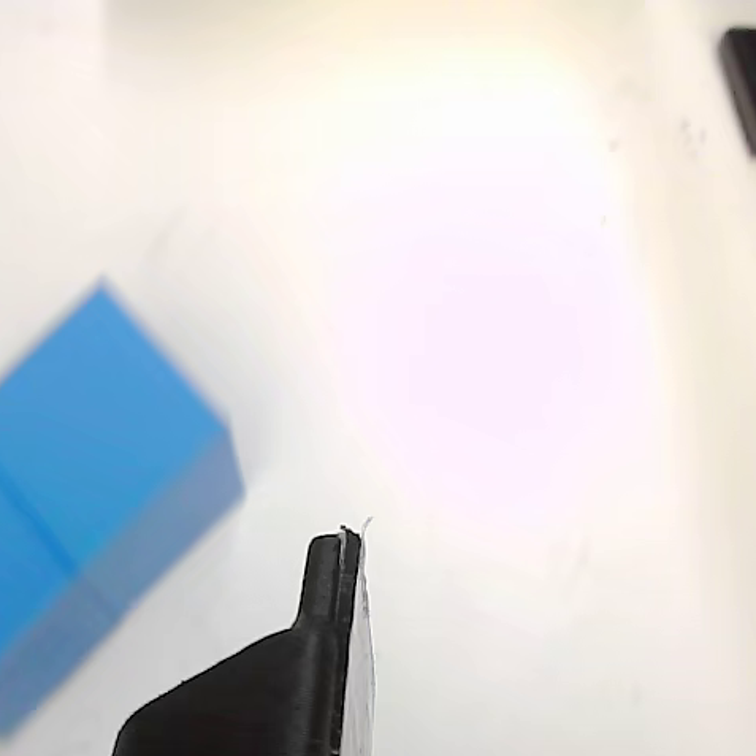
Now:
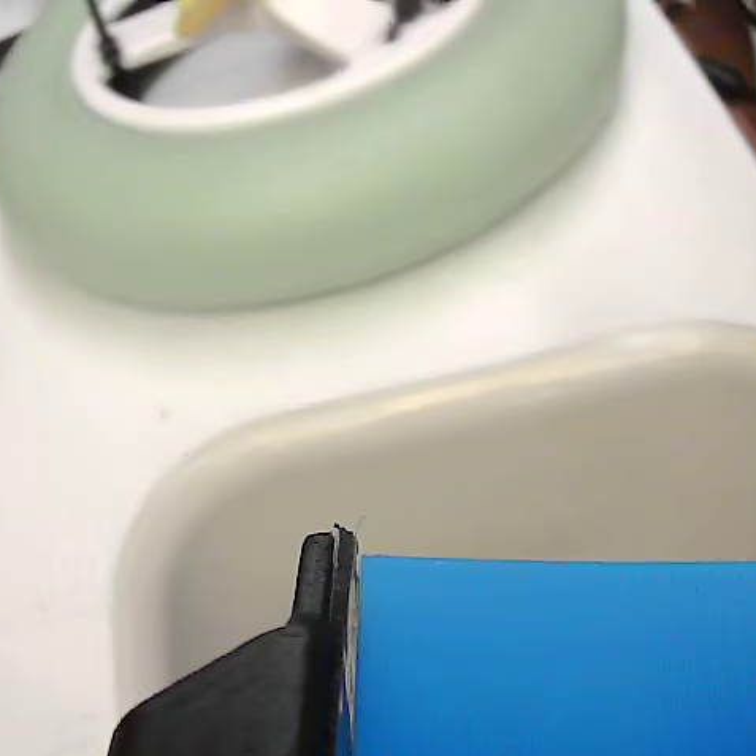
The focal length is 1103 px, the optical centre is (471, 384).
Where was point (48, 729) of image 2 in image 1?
out of view
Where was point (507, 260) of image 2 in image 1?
out of view
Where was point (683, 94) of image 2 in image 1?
out of view
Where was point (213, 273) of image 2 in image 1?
out of view
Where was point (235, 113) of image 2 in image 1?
out of view
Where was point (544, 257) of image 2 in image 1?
out of view
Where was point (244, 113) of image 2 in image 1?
out of view
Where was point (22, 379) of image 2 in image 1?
out of view
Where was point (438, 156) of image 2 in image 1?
out of view
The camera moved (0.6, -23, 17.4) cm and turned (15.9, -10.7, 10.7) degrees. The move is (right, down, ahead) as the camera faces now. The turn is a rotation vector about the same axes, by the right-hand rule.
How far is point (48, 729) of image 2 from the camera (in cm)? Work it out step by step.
In image 1: out of view, so can't triangulate
Estimated depth ≈ 30.3 cm
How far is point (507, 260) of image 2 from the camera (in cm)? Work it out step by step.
In image 1: out of view, so can't triangulate
Estimated depth ≈ 40.2 cm
